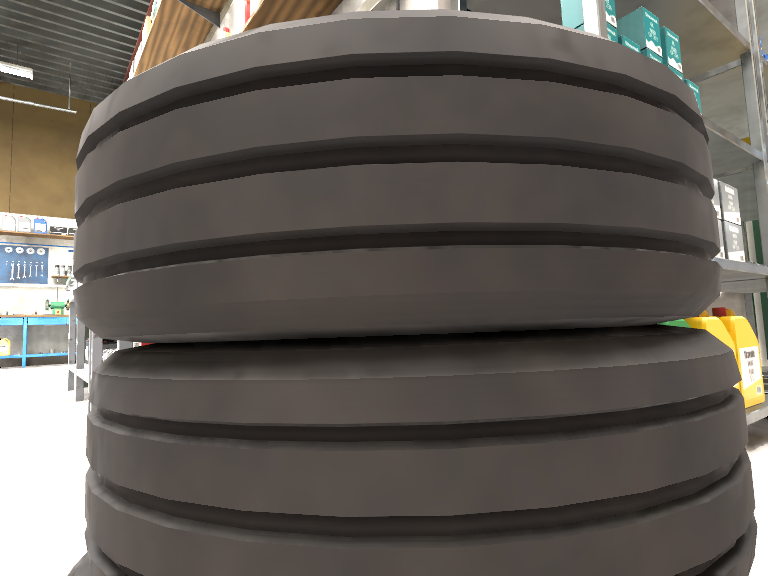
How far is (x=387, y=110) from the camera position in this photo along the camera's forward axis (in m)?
0.24

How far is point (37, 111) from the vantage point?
8.85 m

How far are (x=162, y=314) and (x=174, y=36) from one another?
355.8 centimetres

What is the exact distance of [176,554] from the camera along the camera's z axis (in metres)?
0.26

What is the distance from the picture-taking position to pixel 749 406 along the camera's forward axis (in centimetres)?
135.7

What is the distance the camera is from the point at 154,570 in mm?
267

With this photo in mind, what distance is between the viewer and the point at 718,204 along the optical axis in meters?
1.36

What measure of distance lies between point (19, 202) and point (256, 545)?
1074.5 centimetres

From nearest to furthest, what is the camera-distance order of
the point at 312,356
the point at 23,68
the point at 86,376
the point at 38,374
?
the point at 312,356, the point at 86,376, the point at 38,374, the point at 23,68

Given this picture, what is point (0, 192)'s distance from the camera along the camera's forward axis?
8.40 meters

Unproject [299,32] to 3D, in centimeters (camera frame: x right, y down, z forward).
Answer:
(-4.6, -13.8, 25.3)

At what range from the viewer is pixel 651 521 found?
0.25m

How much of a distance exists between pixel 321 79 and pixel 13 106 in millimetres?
11266

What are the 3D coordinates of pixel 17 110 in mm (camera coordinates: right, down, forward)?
(-6788, -3288, 8663)

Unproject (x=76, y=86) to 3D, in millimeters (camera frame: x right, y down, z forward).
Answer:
(-5747, -3766, 8741)

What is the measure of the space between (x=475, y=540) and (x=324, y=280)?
0.15m

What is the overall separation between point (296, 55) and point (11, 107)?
1125.2cm

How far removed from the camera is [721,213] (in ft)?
4.51

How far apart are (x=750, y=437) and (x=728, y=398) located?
155.4 cm

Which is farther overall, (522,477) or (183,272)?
(183,272)

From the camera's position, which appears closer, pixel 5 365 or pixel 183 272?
pixel 183 272

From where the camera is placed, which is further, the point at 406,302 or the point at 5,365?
the point at 5,365

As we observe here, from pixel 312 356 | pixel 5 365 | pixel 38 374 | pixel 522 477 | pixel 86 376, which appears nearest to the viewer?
pixel 522 477
